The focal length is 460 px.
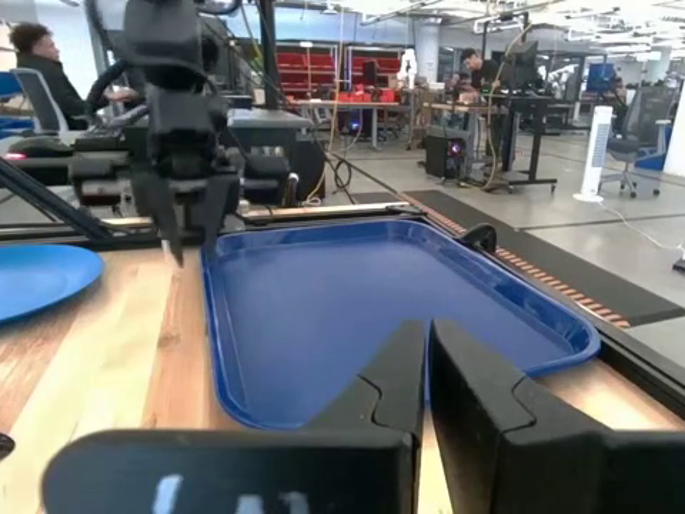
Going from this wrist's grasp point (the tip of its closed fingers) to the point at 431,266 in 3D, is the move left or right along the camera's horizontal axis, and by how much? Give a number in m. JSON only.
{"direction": "right", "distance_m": 0.107}

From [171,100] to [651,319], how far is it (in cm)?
265.3

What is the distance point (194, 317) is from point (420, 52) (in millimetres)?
5464

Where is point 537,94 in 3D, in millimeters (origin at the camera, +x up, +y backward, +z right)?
(1659, -4581, 1995)

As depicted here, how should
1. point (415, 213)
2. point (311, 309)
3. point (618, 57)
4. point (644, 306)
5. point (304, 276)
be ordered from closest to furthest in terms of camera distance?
point (311, 309), point (304, 276), point (415, 213), point (644, 306), point (618, 57)

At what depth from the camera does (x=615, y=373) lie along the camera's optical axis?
0.398 m

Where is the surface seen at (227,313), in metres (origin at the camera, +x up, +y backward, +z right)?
(-0.061, -0.513, -0.123)

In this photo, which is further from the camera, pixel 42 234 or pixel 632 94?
pixel 632 94

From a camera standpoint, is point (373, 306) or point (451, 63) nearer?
point (373, 306)

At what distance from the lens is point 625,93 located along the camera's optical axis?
493.5 centimetres

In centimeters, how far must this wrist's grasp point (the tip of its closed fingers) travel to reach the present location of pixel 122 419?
32.9

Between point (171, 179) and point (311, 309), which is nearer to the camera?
point (171, 179)

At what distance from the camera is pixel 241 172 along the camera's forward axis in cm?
45.7

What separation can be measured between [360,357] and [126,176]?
0.871 feet

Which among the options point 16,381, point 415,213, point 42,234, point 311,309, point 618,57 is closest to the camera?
point 16,381

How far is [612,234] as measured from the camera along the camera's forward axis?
3.599 meters

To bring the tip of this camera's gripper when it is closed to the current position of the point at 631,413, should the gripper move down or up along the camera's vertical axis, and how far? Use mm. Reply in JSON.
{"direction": "down", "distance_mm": 105}

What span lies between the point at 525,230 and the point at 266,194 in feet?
11.757

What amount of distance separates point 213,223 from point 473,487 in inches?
15.82

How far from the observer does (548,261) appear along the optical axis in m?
3.065

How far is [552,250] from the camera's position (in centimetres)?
326.8

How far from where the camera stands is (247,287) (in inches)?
22.90

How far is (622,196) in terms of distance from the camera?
4740 millimetres

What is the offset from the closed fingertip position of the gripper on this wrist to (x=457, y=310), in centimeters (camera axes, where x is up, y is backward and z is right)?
(-4.2, -41.2, 11.2)

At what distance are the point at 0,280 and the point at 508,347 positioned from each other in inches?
23.99

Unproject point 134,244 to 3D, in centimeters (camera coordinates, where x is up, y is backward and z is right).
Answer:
(1.8, -73.2, -31.4)

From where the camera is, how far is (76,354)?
17.52 inches
